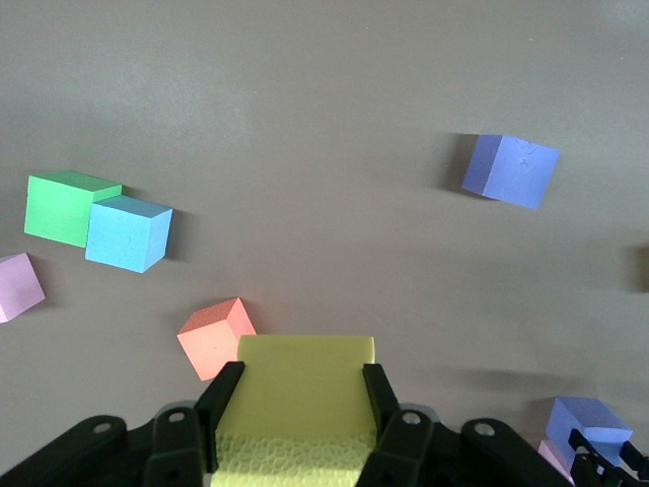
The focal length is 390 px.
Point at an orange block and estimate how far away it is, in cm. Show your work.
Position in the image: (214, 338)
Opposite edges: (187, 354), (249, 318)
Span in the image = sqrt((249 - 187)^2 + (354 - 318)^2) = 72 px
Actual span ≈ 8.0 cm
Depth = focal length * actual span / span in the image = 390 * 8.0 / 72 = 43.3 cm
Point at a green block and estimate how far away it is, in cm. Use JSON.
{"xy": [64, 206], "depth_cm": 38.3}
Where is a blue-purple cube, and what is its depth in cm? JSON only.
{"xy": [509, 170], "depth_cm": 38.0}
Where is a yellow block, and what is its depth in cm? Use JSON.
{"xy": [305, 390], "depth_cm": 14.0}
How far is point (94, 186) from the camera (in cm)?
40.0
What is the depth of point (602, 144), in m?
0.43
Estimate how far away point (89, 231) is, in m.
0.39
